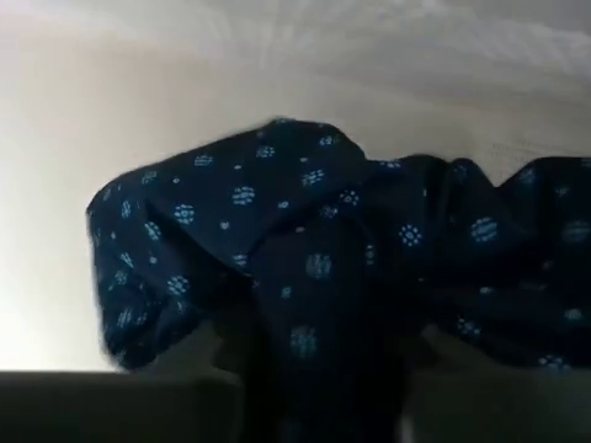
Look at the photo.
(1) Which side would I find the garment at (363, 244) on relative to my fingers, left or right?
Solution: right
